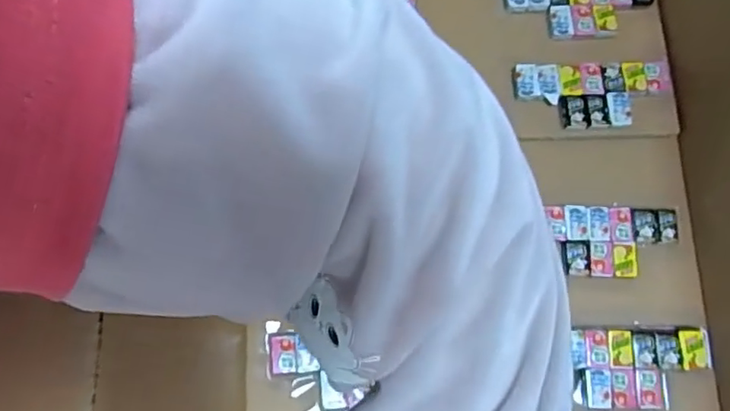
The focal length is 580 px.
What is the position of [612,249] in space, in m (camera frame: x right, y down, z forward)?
(0.184, 0.032, 0.428)

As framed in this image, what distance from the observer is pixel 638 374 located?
0.401 meters

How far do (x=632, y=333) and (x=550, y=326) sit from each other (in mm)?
260

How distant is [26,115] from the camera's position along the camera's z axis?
0.096 meters

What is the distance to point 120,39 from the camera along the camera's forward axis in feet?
0.333

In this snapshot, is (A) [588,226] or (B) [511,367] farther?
(A) [588,226]

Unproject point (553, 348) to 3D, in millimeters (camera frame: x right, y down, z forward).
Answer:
(61, 46, 188)

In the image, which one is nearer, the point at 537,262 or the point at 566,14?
the point at 537,262

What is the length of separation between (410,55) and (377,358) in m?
0.090

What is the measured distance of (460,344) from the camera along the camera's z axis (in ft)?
0.566

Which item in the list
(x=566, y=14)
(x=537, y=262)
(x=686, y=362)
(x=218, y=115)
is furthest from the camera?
(x=566, y=14)

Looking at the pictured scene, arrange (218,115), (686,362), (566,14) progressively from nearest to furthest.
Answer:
(218,115) → (686,362) → (566,14)

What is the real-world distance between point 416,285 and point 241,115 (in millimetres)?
74

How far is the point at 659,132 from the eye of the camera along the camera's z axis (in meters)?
0.447

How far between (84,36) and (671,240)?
1.427 ft

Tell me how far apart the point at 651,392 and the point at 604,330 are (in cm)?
5.1

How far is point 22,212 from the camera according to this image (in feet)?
0.346

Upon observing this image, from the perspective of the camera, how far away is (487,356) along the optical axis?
174mm

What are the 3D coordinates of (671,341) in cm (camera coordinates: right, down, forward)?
(21.5, 9.5, 40.6)

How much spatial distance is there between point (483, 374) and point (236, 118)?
0.112 meters

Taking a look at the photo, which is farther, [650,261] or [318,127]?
[650,261]

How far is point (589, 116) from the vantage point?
0.438 metres

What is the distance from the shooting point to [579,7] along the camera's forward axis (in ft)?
1.512
